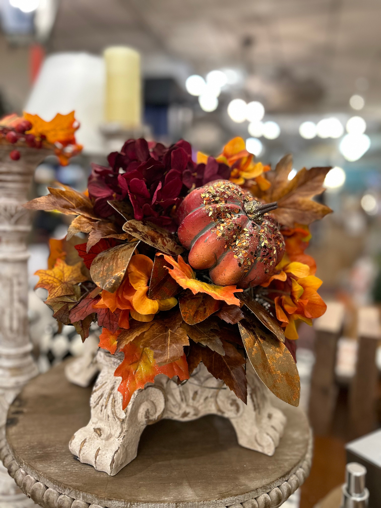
### Tell me the width of the cream pillar candle in the real world. Give it in inches. Format: JSON
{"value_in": 2.6}

### How wide does the fall floral arrangement @ [190, 264] measure? Give it in inches. Format: JSON
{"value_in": 13.2}

### For the cream pillar candle and the white distressed pedestal stand @ [169, 404], whose distance to the camera is larger? Format: JSON
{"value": "cream pillar candle"}

### The pink pumpkin @ [229, 234] less wide than 2.9 inches? Format: JSON
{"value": false}

### So how far away from us is the fall floral arrangement @ [190, 264] in this picture? Give it in inches. Format: JSON
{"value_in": 23.9}

### What's the biggest dimension of the cream pillar candle? Give it in inches. Format: JSON
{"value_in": 6.2}

